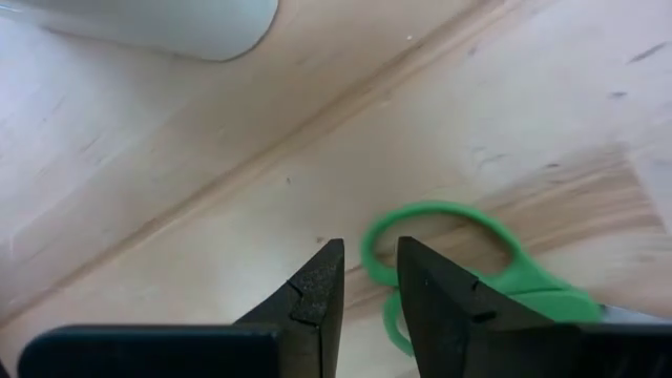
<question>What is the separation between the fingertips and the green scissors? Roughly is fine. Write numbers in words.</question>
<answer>Five centimetres.</answer>
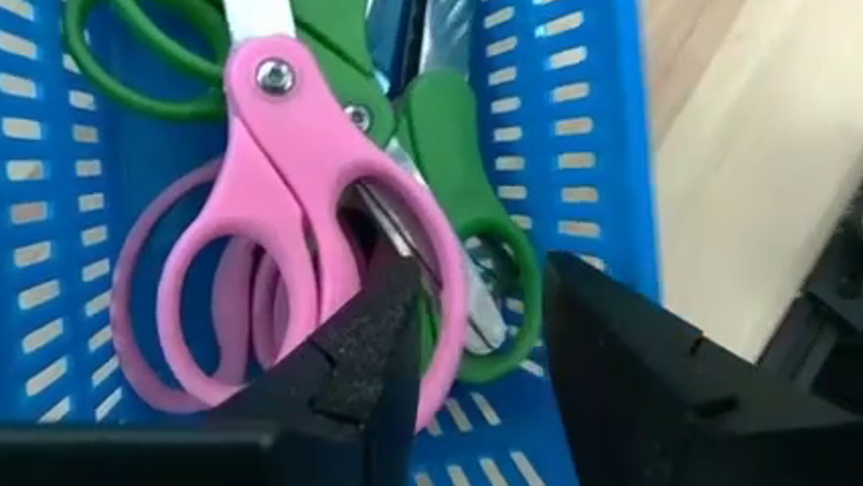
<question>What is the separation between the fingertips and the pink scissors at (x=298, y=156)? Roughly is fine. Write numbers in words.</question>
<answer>Four centimetres.</answer>
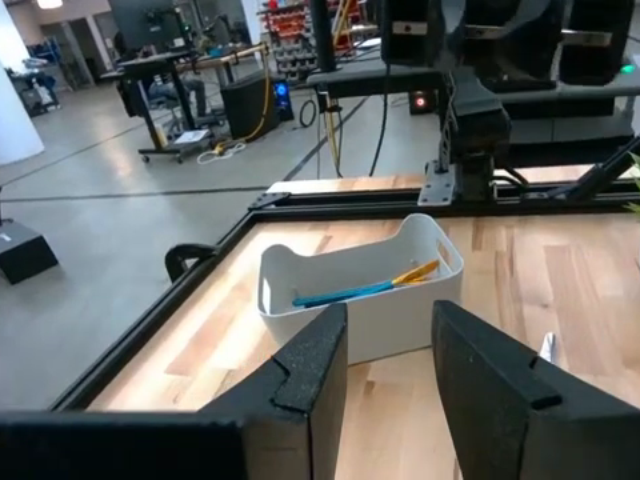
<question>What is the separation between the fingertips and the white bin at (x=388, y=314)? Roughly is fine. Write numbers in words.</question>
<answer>Twenty-nine centimetres.</answer>
